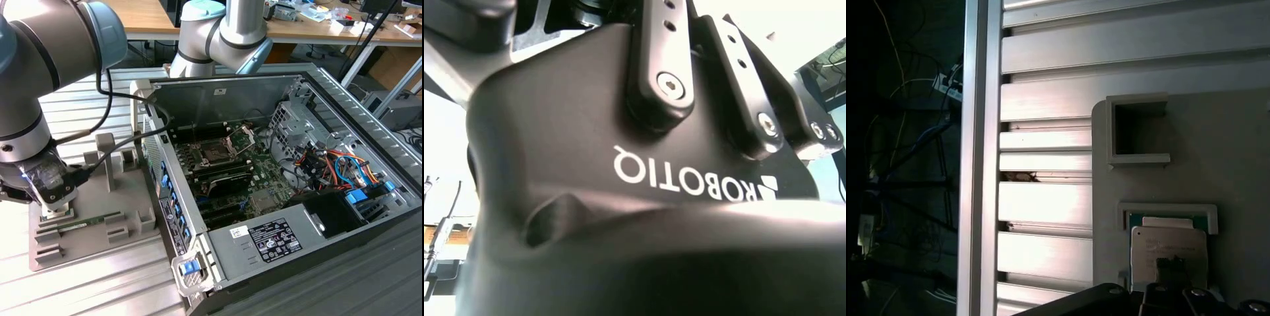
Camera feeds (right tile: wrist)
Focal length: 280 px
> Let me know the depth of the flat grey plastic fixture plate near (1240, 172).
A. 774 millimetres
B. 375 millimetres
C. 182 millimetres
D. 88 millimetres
C.
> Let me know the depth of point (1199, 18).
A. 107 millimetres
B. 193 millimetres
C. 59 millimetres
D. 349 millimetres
B.
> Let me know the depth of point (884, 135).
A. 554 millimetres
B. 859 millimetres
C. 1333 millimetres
C.
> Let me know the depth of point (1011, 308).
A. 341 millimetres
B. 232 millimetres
B.
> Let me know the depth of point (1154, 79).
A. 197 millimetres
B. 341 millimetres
A.
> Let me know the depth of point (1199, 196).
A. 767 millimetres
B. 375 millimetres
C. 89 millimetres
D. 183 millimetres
D.
